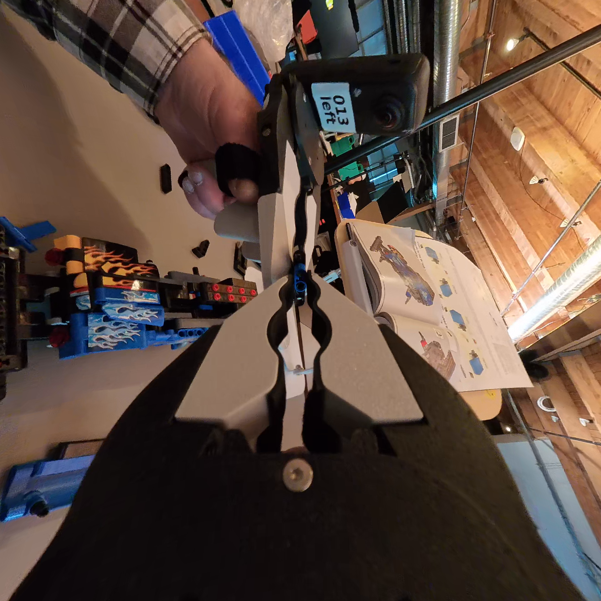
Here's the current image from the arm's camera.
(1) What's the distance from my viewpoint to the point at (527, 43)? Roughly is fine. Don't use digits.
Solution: three hundred thirty-four centimetres
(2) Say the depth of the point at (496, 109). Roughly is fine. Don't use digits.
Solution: three hundred ninety-nine centimetres
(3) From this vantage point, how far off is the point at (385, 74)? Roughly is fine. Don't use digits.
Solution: sixteen centimetres
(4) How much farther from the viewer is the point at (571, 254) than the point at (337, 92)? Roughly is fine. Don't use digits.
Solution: three hundred forty-nine centimetres
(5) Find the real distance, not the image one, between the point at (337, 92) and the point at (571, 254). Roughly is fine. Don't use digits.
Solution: five hundred twenty-six centimetres
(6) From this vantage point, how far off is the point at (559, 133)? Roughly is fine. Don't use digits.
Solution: three hundred twenty-four centimetres
